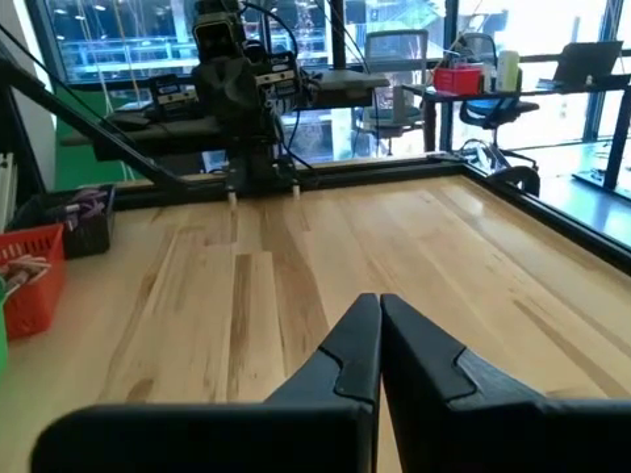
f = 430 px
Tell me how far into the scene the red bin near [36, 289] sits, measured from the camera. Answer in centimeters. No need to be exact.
About 39cm
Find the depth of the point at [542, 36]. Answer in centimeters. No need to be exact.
About 349cm
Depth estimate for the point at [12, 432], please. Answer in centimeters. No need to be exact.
About 31cm
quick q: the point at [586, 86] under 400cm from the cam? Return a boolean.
True
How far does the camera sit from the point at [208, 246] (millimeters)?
About 570mm
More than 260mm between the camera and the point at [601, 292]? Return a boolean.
True
